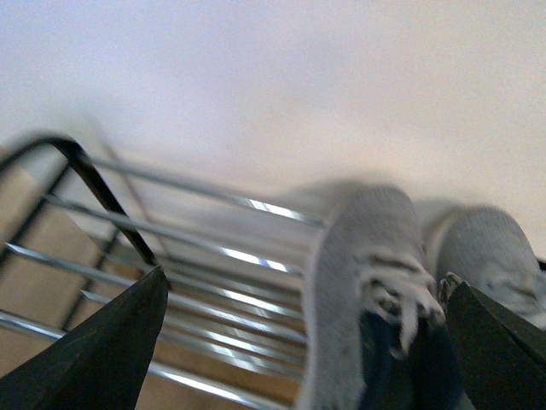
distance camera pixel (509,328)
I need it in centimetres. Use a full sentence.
Measured from the camera, pixel (509,328) is 7.5 cm away.
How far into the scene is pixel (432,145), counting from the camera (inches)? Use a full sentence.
From the viewpoint of this photo, pixel (432,145) is 10.1 in away.
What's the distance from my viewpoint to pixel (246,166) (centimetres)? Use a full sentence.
Seen from the camera, pixel (246,166) lies at a depth of 32.7 cm.
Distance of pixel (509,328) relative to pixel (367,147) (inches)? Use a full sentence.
Pixel (367,147) and pixel (509,328) sit about 8.4 in from each other.
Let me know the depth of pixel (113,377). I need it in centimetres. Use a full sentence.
The estimated depth of pixel (113,377) from the camera is 7.6 cm.
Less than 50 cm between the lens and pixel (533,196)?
yes
